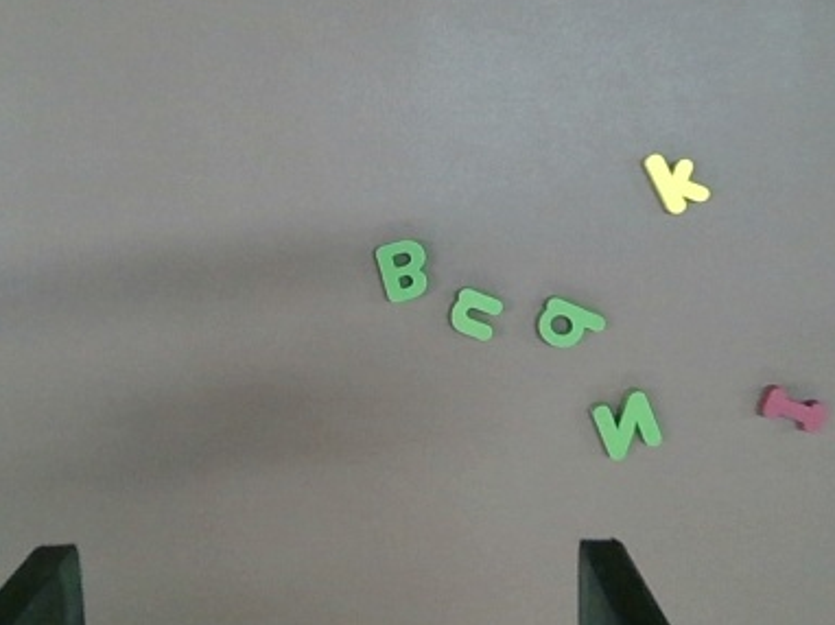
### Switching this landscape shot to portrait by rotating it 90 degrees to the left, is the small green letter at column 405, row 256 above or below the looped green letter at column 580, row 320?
Below.

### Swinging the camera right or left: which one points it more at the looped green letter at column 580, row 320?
Right.

